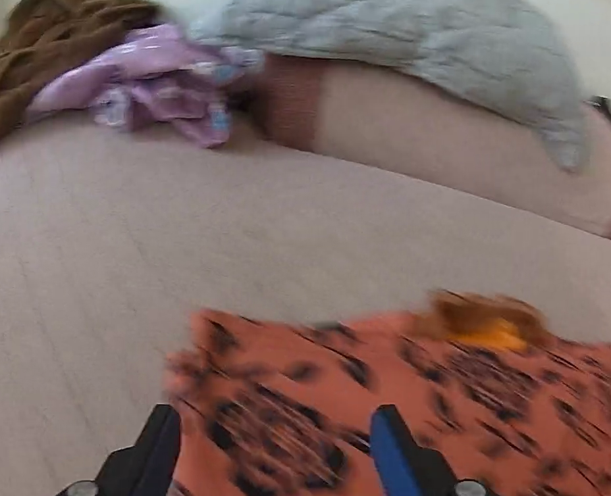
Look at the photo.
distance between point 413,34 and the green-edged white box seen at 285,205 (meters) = Not in this picture.
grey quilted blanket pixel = 406,20
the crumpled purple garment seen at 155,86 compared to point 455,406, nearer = point 455,406
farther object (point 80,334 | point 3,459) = point 80,334
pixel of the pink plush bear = Can't see any pink plush bear.
